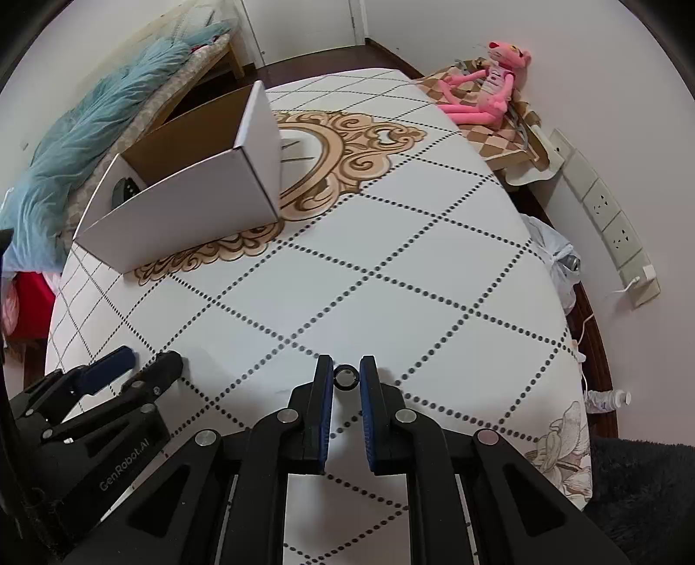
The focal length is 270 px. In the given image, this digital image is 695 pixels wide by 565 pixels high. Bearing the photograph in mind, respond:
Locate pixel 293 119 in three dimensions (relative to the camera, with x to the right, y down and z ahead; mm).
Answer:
(-58, -193, 245)

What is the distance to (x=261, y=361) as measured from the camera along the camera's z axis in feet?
0.476

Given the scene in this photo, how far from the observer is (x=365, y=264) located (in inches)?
6.32

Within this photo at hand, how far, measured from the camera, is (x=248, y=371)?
0.144 metres

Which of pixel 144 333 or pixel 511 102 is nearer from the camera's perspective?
pixel 144 333

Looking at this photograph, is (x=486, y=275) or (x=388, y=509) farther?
(x=486, y=275)

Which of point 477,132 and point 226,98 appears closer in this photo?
point 226,98

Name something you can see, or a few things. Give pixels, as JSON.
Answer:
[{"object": "small black ring", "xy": [346, 377]}]

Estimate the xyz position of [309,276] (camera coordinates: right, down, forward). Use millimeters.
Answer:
(-22, -12, 162)

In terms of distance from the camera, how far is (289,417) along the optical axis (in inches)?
2.84

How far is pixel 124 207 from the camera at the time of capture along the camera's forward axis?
127 millimetres

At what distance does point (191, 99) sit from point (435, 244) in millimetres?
2430

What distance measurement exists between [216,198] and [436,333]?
155 mm

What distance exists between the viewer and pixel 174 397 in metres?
0.142

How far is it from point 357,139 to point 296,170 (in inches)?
2.49

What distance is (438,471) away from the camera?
0.168ft

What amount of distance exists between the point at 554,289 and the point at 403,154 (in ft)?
0.514

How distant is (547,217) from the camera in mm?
552
